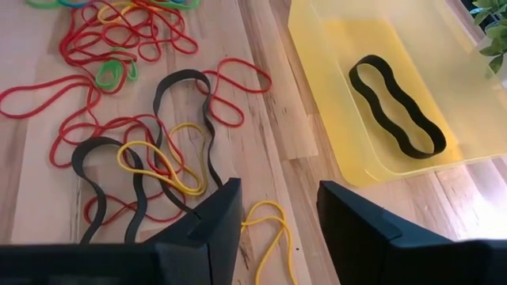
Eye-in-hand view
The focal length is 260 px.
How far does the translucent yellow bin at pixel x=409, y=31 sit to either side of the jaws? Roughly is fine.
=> 202 mm right
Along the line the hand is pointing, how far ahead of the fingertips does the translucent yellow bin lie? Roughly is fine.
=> 299 mm
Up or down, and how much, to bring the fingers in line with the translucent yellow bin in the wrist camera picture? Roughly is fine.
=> 77 mm up
